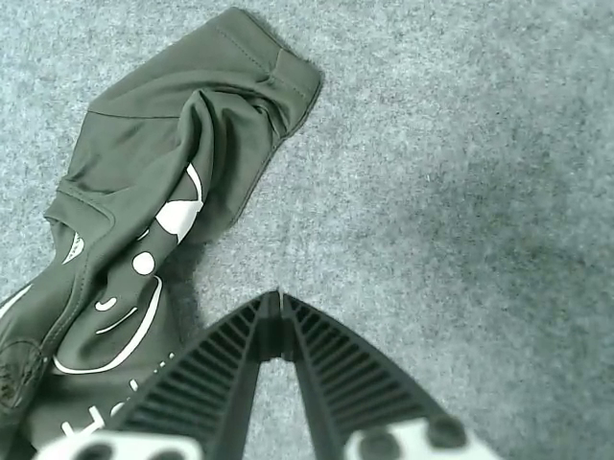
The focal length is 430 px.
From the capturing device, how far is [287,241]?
248mm

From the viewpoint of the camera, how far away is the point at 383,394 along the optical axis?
0.09 meters

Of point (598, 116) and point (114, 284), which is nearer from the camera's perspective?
point (114, 284)

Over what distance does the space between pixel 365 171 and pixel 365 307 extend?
7.6 cm

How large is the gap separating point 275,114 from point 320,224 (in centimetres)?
6.7

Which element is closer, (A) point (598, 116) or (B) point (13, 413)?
(B) point (13, 413)

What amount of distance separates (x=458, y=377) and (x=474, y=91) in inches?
6.13

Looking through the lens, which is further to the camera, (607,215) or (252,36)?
(252,36)

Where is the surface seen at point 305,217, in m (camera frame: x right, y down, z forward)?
(0.000, -0.008, 0.248)

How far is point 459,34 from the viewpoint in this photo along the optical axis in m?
0.24

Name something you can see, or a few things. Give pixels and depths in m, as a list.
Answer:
- crumpled dark olive shirt [144,210]: 0.210 m

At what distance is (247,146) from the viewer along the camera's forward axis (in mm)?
243

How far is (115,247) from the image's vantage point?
201 mm

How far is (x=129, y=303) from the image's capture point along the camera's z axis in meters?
0.20

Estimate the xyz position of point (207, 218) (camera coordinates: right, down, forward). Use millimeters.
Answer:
(-56, -8, 248)

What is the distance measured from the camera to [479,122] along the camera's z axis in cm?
23.9

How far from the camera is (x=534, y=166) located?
23.3 centimetres

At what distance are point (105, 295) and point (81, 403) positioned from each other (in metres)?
0.06
